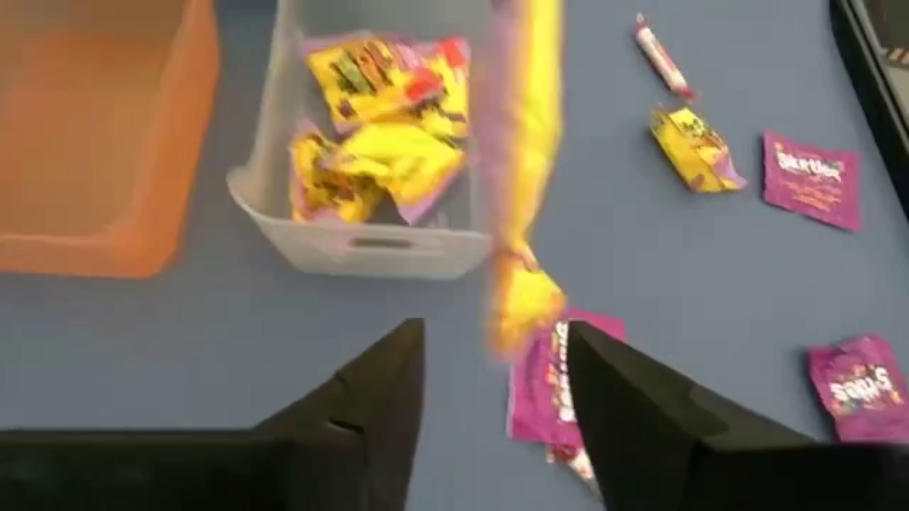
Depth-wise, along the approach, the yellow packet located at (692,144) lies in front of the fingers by 24.9 cm.
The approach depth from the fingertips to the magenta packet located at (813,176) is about 28.1 cm.
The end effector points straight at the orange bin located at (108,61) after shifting 23.4 cm left and 7.1 cm up.
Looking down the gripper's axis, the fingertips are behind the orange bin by 22.1 cm.
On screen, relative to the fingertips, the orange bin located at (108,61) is higher.
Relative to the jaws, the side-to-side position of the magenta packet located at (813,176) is 28.2 cm right.
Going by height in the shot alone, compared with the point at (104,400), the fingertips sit higher.
